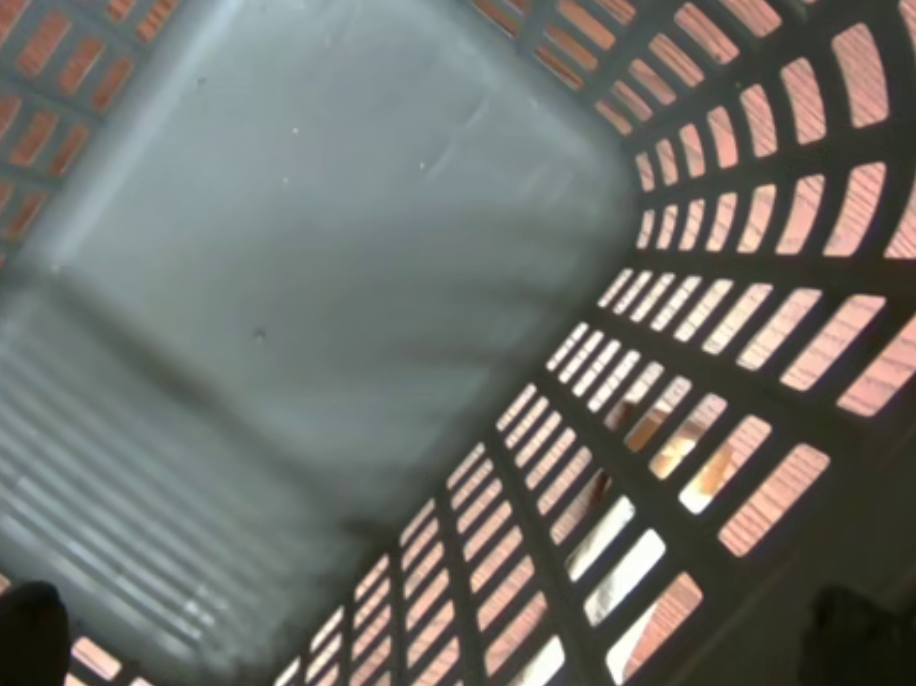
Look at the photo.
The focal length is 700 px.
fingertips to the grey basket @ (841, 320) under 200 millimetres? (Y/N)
Y

